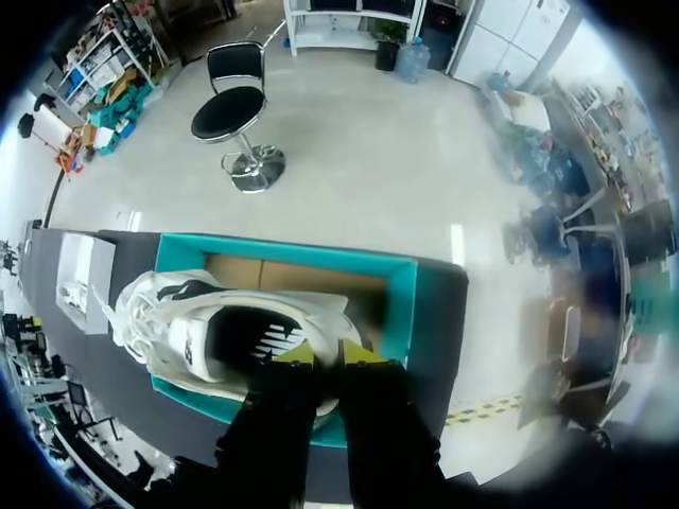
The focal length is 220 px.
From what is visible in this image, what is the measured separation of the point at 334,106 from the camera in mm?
1437

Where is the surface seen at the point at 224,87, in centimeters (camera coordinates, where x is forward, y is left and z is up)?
(154.7, 107.0, 168.0)

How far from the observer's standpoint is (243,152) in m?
1.120

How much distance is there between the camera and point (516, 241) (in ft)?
3.913

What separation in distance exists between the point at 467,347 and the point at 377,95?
1.958m

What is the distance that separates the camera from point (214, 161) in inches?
54.24

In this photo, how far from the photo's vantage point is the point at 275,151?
53.51 inches

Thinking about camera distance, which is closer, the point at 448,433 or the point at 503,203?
the point at 448,433

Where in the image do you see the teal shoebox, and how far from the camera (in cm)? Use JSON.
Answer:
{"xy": [408, 302], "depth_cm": 28.7}

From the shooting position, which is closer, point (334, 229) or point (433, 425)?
point (433, 425)

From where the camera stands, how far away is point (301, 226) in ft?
4.184

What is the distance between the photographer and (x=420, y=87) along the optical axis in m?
1.487

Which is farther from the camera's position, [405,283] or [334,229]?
[334,229]

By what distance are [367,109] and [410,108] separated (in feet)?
1.183

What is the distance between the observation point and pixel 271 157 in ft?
4.407

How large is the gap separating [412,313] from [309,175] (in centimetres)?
123.6

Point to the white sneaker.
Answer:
(203, 323)

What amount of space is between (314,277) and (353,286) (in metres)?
0.077

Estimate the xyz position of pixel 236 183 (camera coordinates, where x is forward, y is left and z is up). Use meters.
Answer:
(1.307, 0.627, 0.476)
